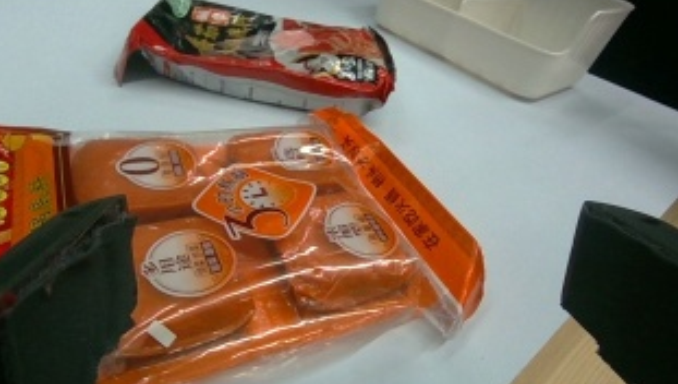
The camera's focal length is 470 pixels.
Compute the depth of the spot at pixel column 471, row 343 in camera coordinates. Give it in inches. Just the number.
8.4
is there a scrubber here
nope
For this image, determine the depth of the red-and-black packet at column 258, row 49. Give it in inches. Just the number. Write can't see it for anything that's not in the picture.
14.8
